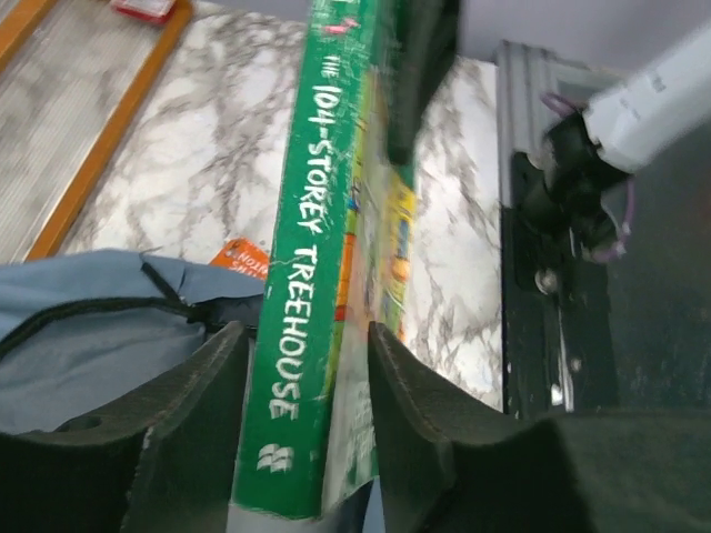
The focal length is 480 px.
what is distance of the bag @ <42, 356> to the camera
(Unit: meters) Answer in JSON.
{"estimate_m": 0.351}
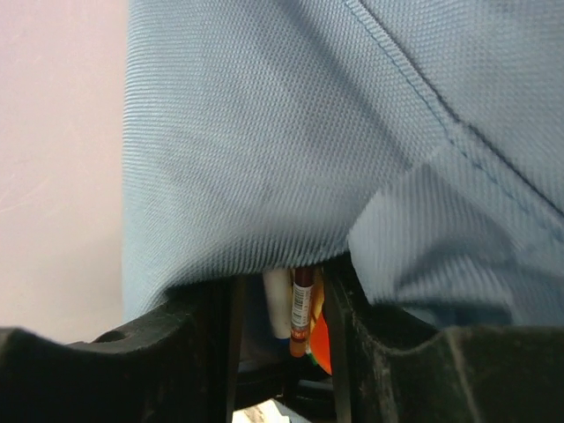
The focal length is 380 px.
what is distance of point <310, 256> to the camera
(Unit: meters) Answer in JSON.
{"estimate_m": 0.102}
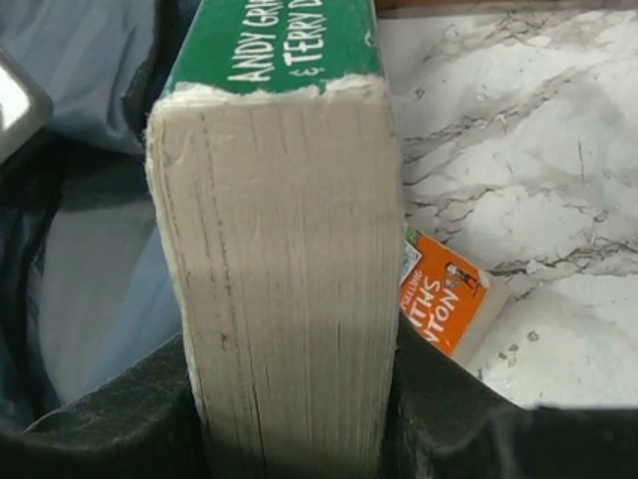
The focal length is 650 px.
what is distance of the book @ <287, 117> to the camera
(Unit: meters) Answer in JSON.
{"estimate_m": 0.064}
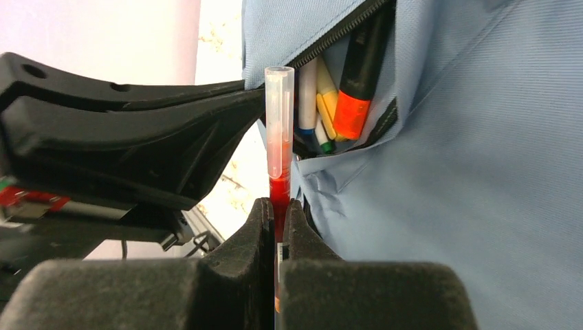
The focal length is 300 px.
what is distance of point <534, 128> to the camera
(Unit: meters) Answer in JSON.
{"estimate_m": 0.139}
